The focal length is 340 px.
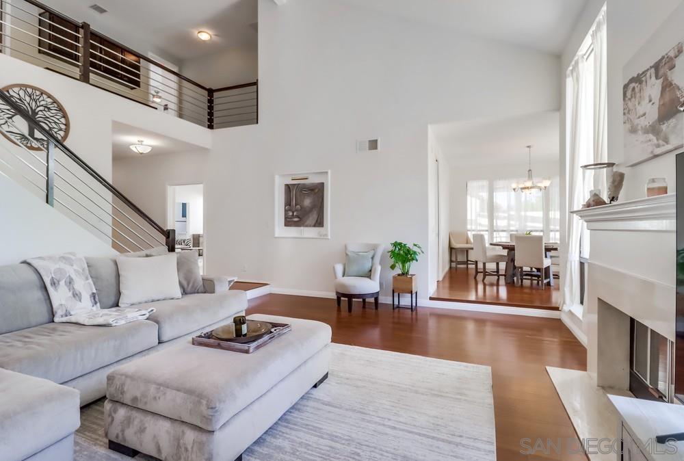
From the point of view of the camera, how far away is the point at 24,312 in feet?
7.74

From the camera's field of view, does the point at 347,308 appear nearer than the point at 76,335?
No

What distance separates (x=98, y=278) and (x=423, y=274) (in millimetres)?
3875

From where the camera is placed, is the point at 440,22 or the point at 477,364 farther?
the point at 440,22

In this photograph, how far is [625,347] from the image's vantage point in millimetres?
2447

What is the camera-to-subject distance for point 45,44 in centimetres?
584

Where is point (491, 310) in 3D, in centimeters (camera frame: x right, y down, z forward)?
(206, 111, 472)

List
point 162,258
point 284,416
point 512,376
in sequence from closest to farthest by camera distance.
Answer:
point 284,416, point 512,376, point 162,258

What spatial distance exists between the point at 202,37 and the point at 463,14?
544 centimetres

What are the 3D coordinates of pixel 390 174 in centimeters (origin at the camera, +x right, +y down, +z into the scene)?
(72, -84, 514)

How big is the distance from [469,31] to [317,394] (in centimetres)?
481

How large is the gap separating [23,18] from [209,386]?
7495mm

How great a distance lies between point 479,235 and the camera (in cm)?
691

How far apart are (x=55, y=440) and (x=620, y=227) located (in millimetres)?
3173

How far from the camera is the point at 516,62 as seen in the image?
4.51 metres

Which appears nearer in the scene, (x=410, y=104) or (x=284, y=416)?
(x=284, y=416)

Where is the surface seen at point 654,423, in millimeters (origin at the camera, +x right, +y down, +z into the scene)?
(1106, 684, 1214)

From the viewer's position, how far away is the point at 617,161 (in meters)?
2.58

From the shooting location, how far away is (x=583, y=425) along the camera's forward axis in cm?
201

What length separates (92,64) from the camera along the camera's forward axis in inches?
254

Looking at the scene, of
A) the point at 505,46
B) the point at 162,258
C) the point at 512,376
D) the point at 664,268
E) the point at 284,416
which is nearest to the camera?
the point at 664,268

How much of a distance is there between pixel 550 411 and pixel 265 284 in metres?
4.59

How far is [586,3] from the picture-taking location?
133 inches
